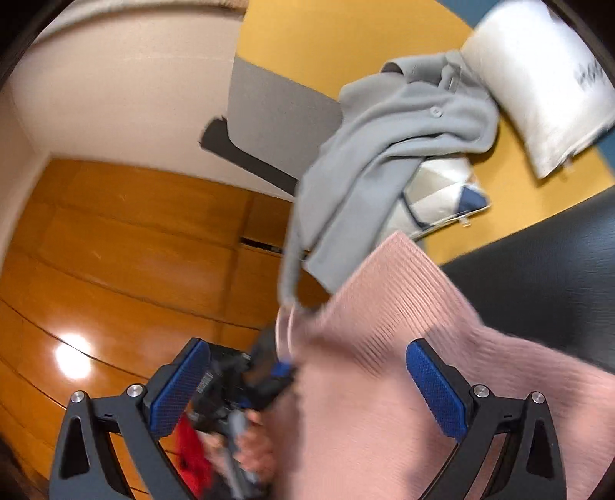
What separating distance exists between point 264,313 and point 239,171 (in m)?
0.795

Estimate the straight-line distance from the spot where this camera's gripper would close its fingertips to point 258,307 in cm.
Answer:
109.4

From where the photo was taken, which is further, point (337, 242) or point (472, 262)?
point (337, 242)

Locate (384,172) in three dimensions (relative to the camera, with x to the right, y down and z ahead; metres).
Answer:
(0.133, -0.168, 0.373)

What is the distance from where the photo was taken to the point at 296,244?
76.7 cm

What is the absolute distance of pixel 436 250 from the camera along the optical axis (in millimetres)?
391

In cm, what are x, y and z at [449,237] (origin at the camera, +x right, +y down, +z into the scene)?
(25.0, -5.7, 36.5)

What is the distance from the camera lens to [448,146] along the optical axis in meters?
0.285

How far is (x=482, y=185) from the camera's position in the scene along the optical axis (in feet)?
0.984

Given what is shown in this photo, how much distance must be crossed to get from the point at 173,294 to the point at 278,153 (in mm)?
831

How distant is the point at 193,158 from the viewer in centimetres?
111.7

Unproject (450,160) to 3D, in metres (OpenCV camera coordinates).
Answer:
(0.228, -0.175, 0.303)

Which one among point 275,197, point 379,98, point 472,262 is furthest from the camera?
point 275,197

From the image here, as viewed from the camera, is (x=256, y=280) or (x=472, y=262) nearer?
(x=472, y=262)

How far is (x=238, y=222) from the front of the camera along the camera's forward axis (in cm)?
128.6

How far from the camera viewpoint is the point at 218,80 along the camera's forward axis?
66.9 cm

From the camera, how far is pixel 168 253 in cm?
109.3

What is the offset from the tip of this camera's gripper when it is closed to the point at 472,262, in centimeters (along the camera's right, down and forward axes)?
(11.0, -4.2, 0.3)

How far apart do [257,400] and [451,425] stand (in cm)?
26.8

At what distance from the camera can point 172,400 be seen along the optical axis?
68mm

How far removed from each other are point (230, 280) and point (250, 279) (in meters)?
0.109

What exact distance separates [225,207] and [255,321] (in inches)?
26.18

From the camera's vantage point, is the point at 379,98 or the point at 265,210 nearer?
the point at 379,98

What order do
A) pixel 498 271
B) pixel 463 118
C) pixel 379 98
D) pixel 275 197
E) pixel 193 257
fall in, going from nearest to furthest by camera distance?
pixel 498 271
pixel 463 118
pixel 379 98
pixel 193 257
pixel 275 197

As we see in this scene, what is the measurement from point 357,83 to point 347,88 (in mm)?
32

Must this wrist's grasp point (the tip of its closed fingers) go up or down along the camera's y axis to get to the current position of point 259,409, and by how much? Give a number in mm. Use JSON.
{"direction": "down", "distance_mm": 152}

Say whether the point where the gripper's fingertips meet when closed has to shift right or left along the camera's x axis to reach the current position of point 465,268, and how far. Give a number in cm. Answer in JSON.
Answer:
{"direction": "right", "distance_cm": 10.6}
